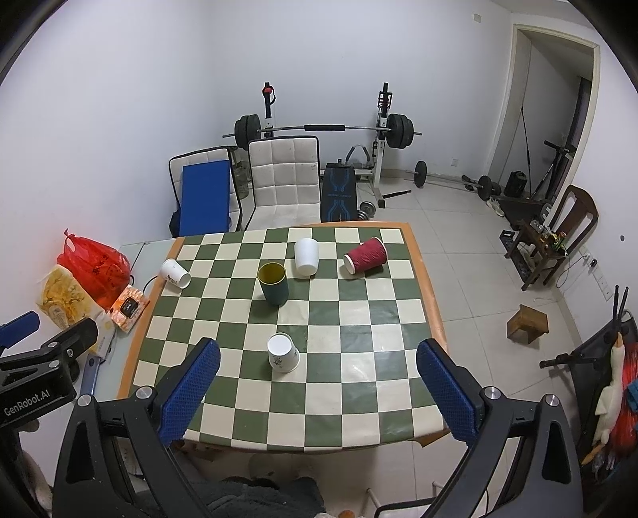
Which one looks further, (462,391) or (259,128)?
(259,128)

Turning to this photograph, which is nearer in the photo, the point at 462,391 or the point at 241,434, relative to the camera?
the point at 462,391

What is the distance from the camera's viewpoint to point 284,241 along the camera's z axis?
2.546 feet

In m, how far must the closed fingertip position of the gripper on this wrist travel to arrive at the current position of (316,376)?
0.42

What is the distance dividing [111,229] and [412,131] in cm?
207.6

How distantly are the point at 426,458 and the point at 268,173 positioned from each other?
168.6cm

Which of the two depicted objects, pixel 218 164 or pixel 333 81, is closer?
pixel 218 164

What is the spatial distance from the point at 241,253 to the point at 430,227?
5.535ft

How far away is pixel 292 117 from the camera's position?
6.331 feet

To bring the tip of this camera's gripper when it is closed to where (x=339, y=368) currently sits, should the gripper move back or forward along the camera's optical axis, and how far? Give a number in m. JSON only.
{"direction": "forward", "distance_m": 0.387}

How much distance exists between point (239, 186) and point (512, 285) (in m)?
2.56

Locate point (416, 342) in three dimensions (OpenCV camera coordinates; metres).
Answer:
(0.247, 0.176, 0.546)

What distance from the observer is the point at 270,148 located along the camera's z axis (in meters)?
1.18

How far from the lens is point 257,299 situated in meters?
0.64

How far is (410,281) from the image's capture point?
26.25 inches

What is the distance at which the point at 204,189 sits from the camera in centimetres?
115.9

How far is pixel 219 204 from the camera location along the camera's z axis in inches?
46.25

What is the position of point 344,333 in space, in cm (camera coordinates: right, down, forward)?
(6.9, 15.1, 57.3)

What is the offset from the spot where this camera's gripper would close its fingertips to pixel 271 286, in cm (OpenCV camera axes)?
(-10.2, 0.0, 42.0)

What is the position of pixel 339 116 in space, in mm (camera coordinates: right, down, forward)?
(218, -1420, 1939)

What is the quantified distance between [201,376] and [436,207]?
243.1 centimetres

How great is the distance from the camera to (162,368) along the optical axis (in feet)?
1.64

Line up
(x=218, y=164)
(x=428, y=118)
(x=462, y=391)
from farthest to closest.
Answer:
(x=428, y=118), (x=218, y=164), (x=462, y=391)

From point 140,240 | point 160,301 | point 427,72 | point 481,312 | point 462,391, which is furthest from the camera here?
point 427,72

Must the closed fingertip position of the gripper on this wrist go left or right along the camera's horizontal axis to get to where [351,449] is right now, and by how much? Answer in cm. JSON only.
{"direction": "right", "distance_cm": 7.2}

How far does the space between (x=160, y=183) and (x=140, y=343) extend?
95.1cm

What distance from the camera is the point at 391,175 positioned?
2.42 meters
